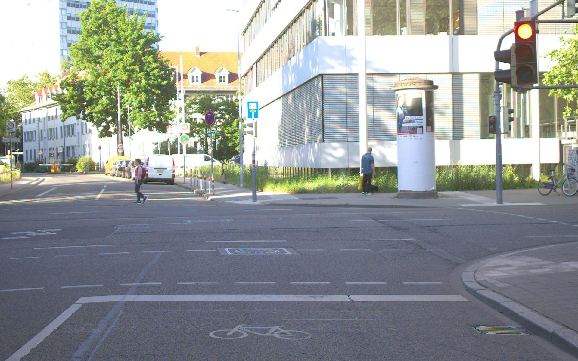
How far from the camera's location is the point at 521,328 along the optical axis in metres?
9.85

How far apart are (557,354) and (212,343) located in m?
2.89

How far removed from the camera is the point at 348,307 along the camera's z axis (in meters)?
10.9

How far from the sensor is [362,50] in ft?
154

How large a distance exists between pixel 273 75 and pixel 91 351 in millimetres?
68934

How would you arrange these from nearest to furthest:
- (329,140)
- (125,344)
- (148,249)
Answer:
(125,344)
(148,249)
(329,140)

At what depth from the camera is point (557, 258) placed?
15.3 metres

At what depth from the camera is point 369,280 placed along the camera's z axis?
42.9 ft

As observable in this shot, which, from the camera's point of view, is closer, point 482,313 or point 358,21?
point 482,313

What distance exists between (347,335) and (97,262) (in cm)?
705

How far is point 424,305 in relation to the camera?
11.1 m

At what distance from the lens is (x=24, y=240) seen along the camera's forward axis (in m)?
20.2

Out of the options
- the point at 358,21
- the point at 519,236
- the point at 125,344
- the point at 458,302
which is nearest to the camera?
the point at 125,344

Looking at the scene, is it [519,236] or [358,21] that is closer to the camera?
[519,236]

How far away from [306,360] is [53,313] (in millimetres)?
3546

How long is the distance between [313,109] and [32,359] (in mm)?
45597

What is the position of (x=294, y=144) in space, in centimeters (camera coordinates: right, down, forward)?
(43, -194, 6245)

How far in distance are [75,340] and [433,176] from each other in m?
28.2

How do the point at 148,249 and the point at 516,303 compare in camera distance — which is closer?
the point at 516,303

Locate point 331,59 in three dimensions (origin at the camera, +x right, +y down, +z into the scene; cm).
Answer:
(202, -530, 4688)

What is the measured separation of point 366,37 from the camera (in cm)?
4700

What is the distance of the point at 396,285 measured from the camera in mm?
12837

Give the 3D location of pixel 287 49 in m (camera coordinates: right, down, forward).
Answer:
(0.00, -8.22, 66.85)
